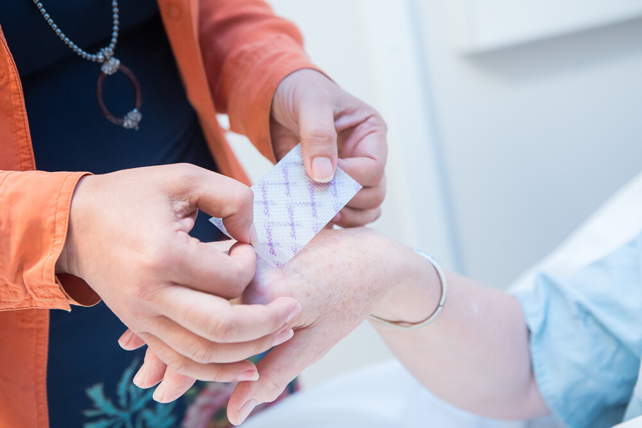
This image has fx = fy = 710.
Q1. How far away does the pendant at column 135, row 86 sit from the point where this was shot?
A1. 18.2 in from the camera.

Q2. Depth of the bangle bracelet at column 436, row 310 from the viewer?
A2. Somewhere near 17.7 in.

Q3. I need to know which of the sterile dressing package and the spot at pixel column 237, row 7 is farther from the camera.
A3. The spot at pixel column 237, row 7, by depth.

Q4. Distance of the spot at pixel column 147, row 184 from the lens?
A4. Maybe 12.6 in.

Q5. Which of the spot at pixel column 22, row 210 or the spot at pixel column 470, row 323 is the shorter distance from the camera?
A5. The spot at pixel column 22, row 210 is nearer the lens.

